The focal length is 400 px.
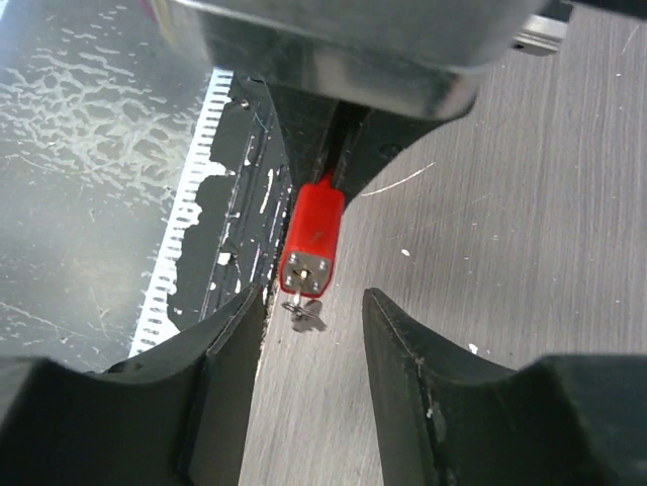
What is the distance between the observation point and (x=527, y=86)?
1.317ft

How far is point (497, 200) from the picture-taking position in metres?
0.381

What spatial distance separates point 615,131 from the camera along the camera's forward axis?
0.378m

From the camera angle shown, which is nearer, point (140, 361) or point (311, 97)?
point (140, 361)

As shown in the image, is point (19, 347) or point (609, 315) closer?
point (609, 315)

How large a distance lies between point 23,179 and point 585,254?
2.022 ft

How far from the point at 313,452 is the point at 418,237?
22.1 cm

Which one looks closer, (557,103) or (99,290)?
(557,103)

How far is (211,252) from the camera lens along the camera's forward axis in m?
0.414

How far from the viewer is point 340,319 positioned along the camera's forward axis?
1.247ft

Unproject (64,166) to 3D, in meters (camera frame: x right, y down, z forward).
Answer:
(-0.303, -0.096, 0.469)

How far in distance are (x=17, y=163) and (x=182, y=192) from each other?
228 millimetres

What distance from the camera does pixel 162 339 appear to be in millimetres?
402

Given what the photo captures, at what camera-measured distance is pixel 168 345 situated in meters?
0.090

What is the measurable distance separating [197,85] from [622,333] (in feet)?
1.635

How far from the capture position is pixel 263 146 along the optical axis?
43.4 centimetres

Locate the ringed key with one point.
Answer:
(303, 312)

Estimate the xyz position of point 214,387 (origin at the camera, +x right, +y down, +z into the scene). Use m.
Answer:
(-0.022, 0.030, 0.084)
